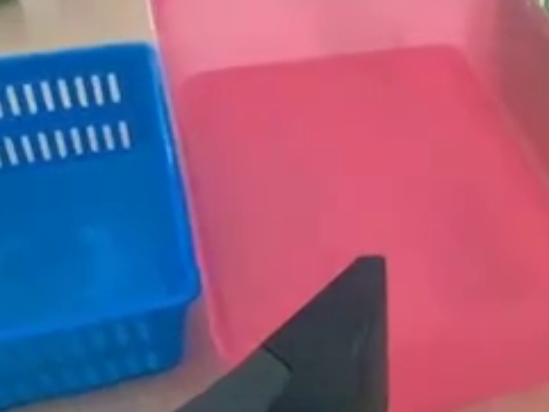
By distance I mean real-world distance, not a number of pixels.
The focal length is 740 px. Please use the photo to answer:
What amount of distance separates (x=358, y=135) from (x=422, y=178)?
45 millimetres

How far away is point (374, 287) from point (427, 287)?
0.235 m

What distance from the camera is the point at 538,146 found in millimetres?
369

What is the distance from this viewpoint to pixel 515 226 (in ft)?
1.120

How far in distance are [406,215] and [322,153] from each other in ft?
0.193

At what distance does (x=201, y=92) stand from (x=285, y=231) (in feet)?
0.375

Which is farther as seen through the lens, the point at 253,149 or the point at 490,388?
the point at 253,149

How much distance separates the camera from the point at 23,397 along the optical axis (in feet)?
0.918

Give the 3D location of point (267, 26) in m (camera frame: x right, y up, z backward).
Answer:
(-0.002, 0.102, -0.422)

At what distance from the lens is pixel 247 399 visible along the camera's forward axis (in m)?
0.067

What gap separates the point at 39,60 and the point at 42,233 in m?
0.076

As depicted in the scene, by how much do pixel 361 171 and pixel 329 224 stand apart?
0.039 m

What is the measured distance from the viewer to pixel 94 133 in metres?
0.373

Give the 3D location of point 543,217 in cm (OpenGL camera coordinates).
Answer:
(13.1, -0.6, -34.4)

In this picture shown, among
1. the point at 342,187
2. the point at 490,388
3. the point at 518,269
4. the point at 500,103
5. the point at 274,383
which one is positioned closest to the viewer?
the point at 274,383

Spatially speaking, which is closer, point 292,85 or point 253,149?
point 253,149

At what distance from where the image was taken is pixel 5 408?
28.5 centimetres

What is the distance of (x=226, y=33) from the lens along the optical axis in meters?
0.420

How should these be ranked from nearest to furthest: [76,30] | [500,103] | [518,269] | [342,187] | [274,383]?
[274,383] < [518,269] < [342,187] < [500,103] < [76,30]

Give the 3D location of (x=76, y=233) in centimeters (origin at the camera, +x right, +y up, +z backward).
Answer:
(-8.4, -1.2, -34.8)

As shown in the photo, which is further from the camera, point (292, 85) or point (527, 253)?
point (292, 85)

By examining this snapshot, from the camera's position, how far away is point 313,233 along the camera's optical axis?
344 mm

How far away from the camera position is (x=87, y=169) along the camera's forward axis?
0.375 meters
